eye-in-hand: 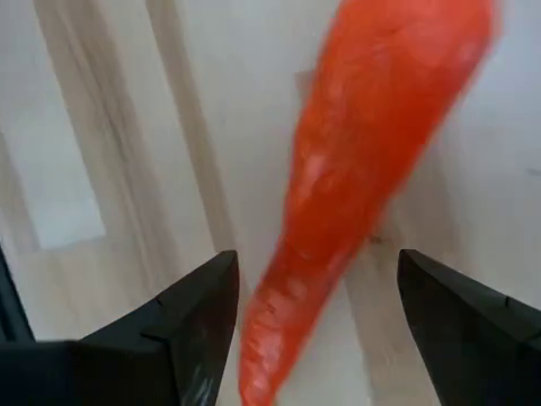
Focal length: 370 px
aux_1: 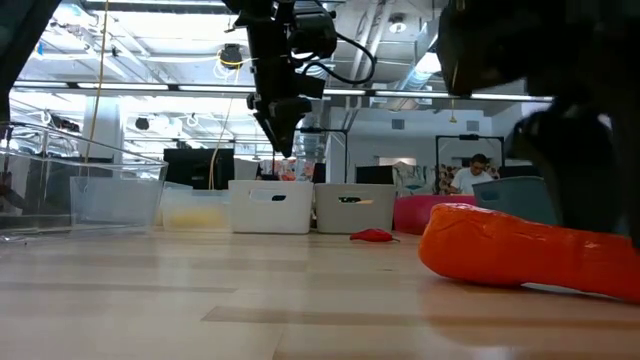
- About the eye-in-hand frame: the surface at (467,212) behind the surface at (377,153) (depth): 2.8 cm.
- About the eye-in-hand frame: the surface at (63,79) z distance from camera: 13.8 cm.
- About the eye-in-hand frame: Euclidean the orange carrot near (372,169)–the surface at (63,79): 12.0 cm.
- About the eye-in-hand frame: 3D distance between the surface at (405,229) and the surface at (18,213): 15.3 cm.
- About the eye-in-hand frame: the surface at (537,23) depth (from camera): 9.8 cm.
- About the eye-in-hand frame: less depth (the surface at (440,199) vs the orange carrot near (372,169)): The orange carrot near (372,169).
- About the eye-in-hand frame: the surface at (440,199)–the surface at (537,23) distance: 5.5 cm.
